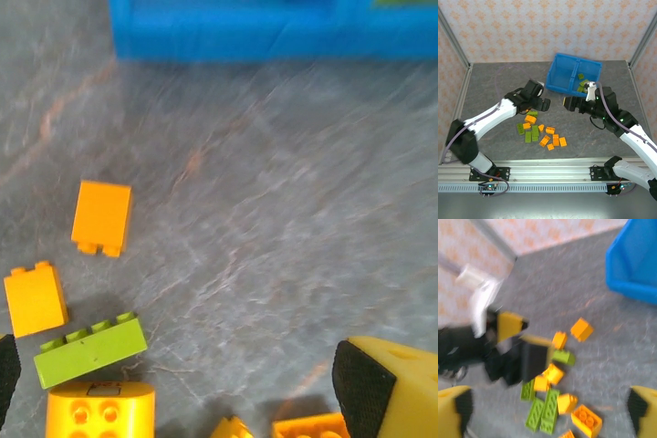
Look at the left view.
Prompt: Is the green brick at (90, 349) beyond where the jaws end up after a 20 cm advance along their pointing direction? (Y/N)
Response: N

Prompt: how far left-right is the green brick at (90, 349) relative to the hand
Response: Left 4.9 cm

